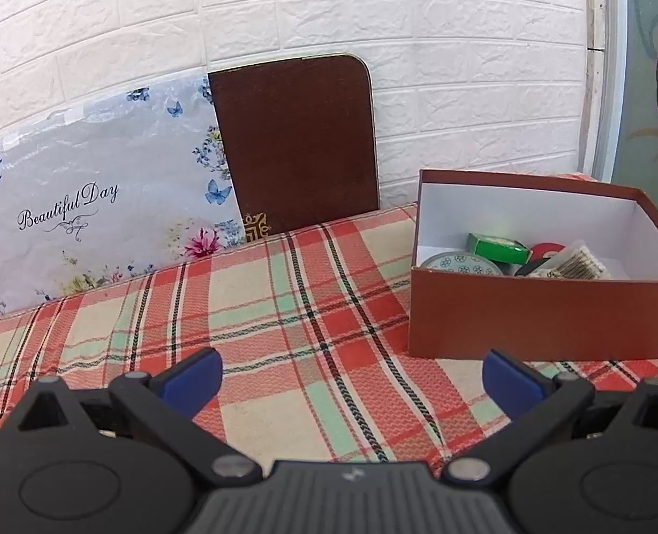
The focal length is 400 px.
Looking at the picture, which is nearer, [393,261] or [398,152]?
[393,261]

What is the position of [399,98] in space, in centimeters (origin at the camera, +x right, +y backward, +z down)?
(9.8, -52.3, -23.8)

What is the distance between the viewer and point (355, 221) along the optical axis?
0.53m

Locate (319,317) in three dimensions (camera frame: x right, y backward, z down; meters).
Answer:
(-0.009, -0.404, 0.051)

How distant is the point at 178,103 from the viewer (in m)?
0.43

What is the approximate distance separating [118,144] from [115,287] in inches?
7.33

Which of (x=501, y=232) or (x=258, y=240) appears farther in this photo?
(x=258, y=240)

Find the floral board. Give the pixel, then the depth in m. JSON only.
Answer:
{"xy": [82, 214], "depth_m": 0.450}

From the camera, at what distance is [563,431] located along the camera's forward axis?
70 mm

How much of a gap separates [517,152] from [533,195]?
0.28m

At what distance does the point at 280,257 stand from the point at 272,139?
0.491ft

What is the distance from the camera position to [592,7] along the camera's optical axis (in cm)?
49.5

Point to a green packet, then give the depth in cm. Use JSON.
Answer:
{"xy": [497, 245], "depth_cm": 38.9}

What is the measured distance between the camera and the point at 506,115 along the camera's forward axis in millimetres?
583

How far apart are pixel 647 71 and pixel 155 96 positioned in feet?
3.08

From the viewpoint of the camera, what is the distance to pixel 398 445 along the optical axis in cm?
27.4

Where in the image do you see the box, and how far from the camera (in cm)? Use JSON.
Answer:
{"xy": [547, 315], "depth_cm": 27.8}

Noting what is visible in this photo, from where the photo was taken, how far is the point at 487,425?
27.5cm

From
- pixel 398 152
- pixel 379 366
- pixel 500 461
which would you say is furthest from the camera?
pixel 398 152

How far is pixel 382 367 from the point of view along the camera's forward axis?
0.34 meters

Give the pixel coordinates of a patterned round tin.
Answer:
[459, 264]
